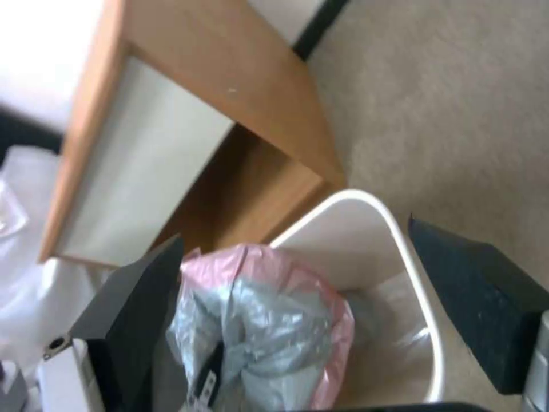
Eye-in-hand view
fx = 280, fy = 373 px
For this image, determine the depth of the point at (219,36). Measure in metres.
0.463 metres
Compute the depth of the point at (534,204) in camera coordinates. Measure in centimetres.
37.6 centimetres
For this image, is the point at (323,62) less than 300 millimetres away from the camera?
no
